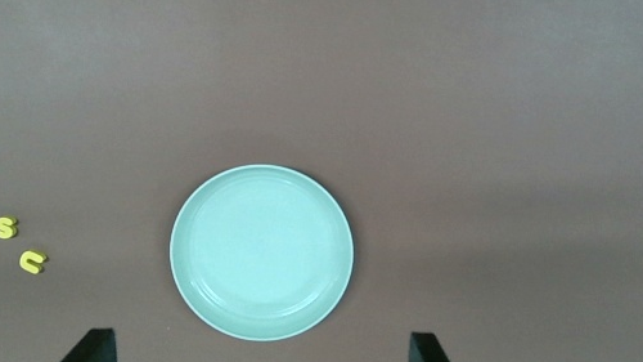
Q1. What distance separates the blue plate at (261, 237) from the camera in inches? No need to be exact. Tell me briefly.
A1. 22 inches.

Q2. gripper has to go left to reach the blue plate? Return a boolean.
A2. True

